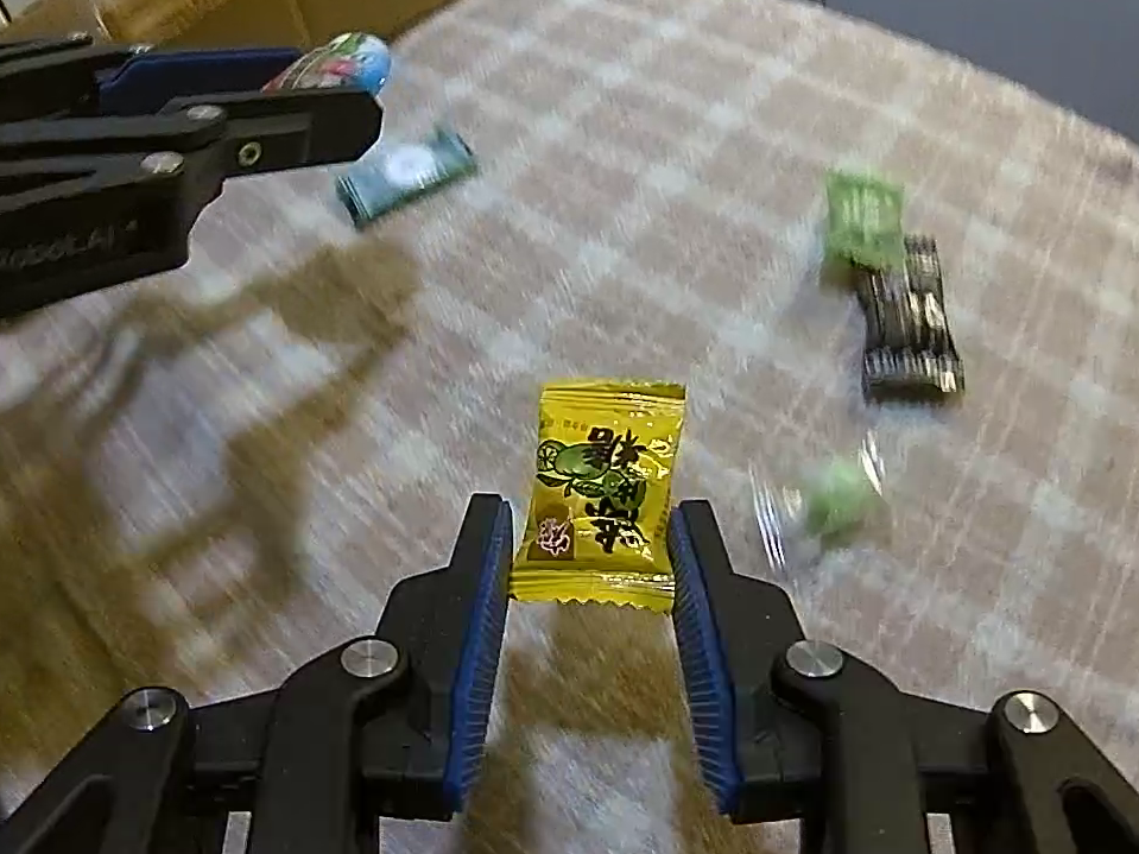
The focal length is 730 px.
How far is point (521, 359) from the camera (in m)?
0.197
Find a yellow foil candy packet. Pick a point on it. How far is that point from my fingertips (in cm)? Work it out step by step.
Where the fingertips would meet: pixel (584, 536), depth ≈ 12.9 cm
Yellow foil candy packet: pixel (599, 493), depth ≈ 12.0 cm
Ahead = object depth - fingertip depth = 12.0 - 12.9 = -0.9 cm
Right of the fingertips ≈ 0.2 cm
Down from the fingertips ≈ -1.0 cm
Straight-line distance = sqrt(ahead^2 + right^2 + down^2) = sqrt((-0.9)^2 + 0.2^2 + (-1.0)^2) = 1.4 cm
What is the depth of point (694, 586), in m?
0.093
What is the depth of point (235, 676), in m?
0.149
